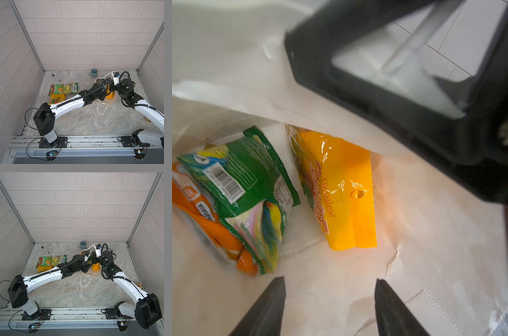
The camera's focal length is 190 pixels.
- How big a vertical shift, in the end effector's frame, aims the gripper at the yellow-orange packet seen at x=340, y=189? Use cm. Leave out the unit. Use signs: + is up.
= 0.8
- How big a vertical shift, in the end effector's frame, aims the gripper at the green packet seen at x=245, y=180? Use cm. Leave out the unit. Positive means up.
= 0.8
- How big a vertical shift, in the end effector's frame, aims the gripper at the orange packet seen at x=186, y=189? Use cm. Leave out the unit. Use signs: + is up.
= 0.9
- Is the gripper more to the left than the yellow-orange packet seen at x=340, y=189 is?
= yes
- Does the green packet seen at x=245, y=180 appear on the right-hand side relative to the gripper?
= no
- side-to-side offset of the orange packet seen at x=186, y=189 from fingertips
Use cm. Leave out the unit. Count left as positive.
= 12.0
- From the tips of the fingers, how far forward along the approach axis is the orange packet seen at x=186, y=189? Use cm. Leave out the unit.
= 8.0
